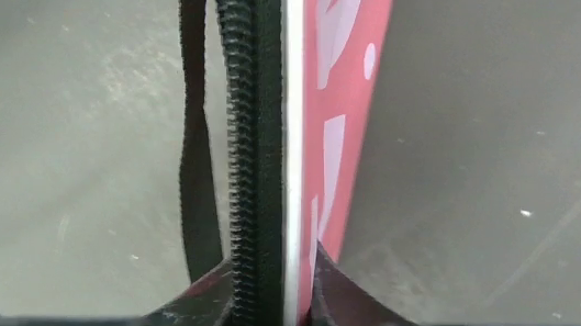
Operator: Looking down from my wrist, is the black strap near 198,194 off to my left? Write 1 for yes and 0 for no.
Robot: 1
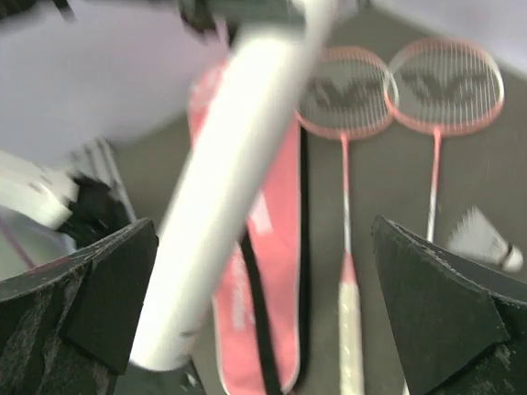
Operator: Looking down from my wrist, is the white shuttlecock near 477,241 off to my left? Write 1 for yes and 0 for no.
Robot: 0
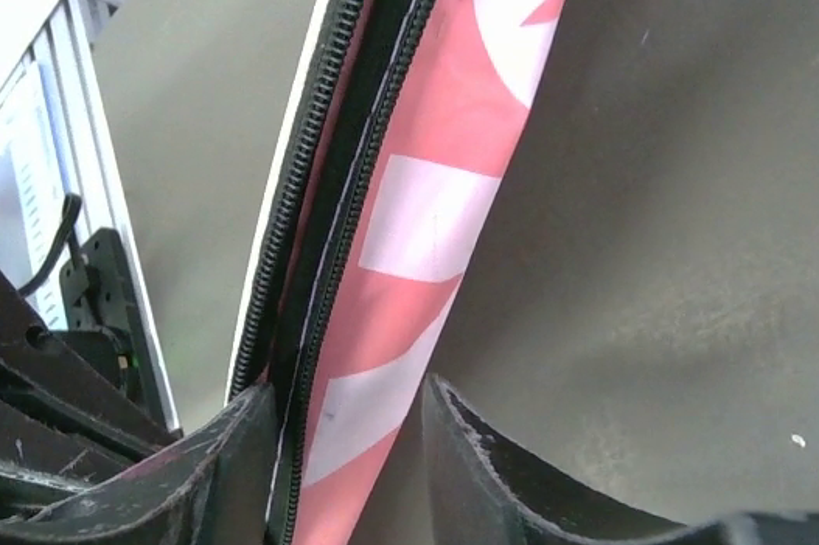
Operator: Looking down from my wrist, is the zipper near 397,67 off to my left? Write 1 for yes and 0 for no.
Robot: 0
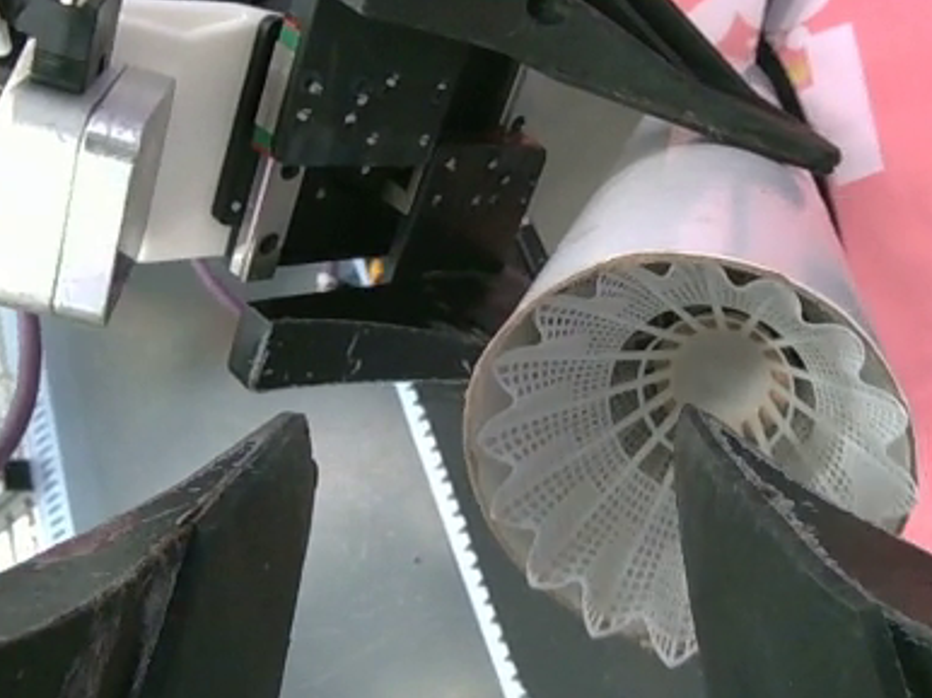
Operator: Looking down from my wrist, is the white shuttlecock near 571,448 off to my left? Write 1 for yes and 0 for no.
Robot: 0
